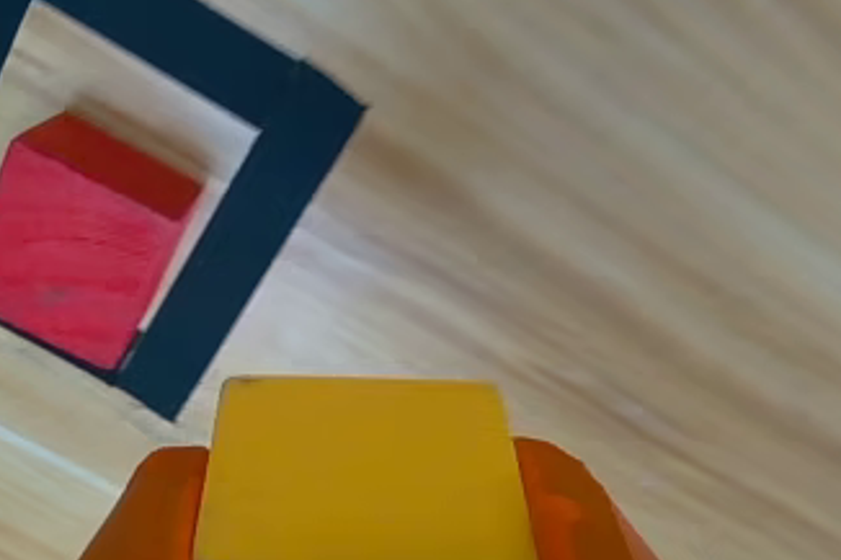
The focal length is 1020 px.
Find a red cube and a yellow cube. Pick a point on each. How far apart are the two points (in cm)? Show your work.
Red cube: at (86, 218), depth ≈ 22.0 cm
Yellow cube: at (359, 553), depth ≈ 12.0 cm
Gap in the image plane ≈ 8.1 cm
Depth gap = 22.0 − 12.0 = 10.0 cm
Distance = √(gap in the image plane² + depth gap²) = √(8.1² + 10.0²) = 12.9 cm
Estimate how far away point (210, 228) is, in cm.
26.2
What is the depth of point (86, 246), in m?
0.223
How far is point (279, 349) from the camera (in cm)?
27.5
